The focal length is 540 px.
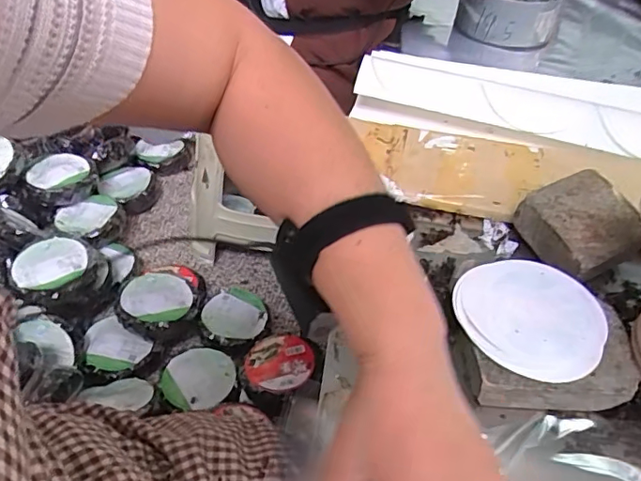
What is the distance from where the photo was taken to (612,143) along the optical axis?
29.15 inches

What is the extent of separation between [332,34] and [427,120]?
0.29 m

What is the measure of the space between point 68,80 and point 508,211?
51.6 centimetres

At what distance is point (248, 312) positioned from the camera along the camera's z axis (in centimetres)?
124.9

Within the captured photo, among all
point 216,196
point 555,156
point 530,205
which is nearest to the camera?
point 530,205

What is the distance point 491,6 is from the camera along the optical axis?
95.7 centimetres

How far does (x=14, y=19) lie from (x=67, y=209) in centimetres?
122.5

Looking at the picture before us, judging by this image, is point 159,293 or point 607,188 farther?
point 159,293

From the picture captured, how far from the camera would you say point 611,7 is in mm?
1264

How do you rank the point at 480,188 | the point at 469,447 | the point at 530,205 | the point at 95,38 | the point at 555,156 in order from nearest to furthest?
the point at 95,38
the point at 469,447
the point at 530,205
the point at 480,188
the point at 555,156

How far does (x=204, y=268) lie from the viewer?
1.41 metres

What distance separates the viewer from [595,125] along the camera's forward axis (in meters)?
0.74

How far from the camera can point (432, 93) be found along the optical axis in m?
0.77

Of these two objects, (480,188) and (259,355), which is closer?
(480,188)

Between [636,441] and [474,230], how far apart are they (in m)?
0.27

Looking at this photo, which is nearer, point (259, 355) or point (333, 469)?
point (333, 469)

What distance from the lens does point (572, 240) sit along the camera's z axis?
556mm

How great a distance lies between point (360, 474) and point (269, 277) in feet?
3.63

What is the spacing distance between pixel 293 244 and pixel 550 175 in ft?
1.52

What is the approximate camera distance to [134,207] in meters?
1.51

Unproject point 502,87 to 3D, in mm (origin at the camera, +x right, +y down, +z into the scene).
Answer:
(260, -218, 769)

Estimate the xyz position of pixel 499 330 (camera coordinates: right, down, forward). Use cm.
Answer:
(16.1, 8.1, 48.4)

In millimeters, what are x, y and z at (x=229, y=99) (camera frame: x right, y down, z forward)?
(-54, -84, 321)
